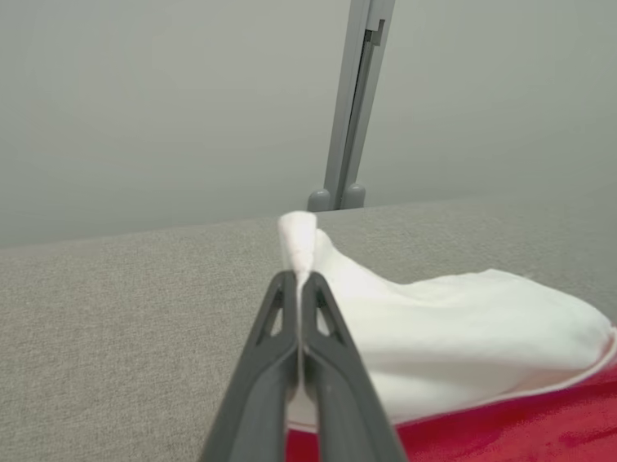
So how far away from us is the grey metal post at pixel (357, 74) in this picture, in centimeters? 61.5
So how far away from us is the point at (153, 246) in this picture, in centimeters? 31.6
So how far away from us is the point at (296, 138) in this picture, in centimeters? 63.1
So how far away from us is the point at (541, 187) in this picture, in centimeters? 89.0
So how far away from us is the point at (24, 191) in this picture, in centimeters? 52.9
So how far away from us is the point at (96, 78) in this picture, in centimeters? 49.2
